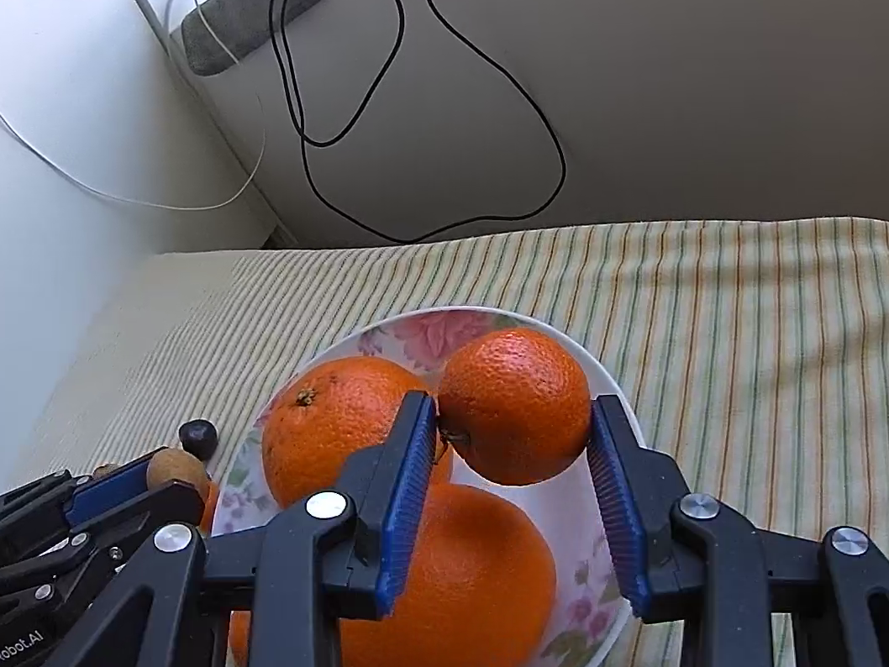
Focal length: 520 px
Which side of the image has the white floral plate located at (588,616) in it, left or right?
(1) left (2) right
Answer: (2)
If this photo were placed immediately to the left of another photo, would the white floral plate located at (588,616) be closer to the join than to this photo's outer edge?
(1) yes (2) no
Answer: (1)
